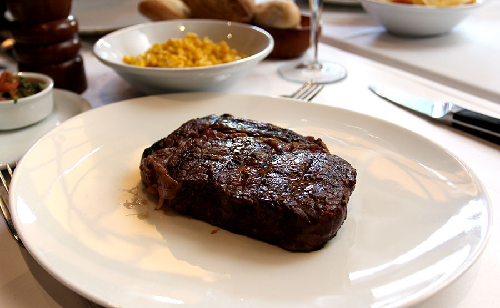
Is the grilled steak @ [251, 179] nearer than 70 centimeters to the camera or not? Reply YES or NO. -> YES
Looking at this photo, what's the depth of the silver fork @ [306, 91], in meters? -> 0.475
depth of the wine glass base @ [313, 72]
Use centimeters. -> 54.0
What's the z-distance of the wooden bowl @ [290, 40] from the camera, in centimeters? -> 56.4
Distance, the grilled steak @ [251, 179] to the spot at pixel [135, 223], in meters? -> 0.076
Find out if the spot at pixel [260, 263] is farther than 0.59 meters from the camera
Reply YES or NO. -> NO
